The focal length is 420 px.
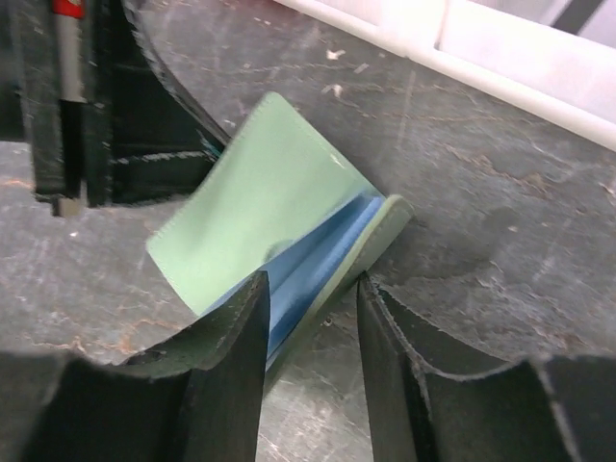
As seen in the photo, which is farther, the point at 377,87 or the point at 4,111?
the point at 377,87

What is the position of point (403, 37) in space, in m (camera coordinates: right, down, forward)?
(0.043, -0.086, 0.183)

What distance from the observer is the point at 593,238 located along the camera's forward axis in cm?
15.8

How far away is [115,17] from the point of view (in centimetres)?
15.6

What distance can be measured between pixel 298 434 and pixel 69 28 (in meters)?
0.185

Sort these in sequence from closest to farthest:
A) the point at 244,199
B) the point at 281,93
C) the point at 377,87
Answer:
1. the point at 244,199
2. the point at 377,87
3. the point at 281,93

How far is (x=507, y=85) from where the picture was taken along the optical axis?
0.158 metres

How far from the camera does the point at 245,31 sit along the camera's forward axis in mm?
285

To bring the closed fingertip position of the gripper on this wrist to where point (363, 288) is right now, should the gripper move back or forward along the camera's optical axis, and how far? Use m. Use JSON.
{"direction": "back", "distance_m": 0.025}

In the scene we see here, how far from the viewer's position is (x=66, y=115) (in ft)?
0.529

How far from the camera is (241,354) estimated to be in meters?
0.087

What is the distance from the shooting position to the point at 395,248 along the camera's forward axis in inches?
7.60

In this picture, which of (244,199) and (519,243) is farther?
(244,199)

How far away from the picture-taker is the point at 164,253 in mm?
210

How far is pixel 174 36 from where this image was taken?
1.057 ft

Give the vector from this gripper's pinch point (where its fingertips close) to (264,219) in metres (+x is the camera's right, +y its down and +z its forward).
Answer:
(-0.022, -0.022, 0.042)

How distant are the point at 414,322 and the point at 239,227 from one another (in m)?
0.117

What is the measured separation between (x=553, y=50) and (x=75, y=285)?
309 millimetres

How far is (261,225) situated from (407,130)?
0.287ft

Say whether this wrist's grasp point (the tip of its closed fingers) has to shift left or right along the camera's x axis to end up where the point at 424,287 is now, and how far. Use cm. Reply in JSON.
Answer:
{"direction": "right", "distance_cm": 5.0}

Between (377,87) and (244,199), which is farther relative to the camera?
(377,87)

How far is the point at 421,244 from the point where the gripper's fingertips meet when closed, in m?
0.064

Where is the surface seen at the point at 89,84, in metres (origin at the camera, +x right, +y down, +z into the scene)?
(-0.079, -0.053, 0.151)

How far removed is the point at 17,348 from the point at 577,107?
1.213 ft

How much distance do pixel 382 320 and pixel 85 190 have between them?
14.3 centimetres

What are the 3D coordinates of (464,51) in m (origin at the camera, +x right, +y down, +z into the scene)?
(0.063, -0.072, 0.166)

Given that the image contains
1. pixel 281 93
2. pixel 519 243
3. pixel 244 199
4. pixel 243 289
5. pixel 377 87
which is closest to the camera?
pixel 243 289
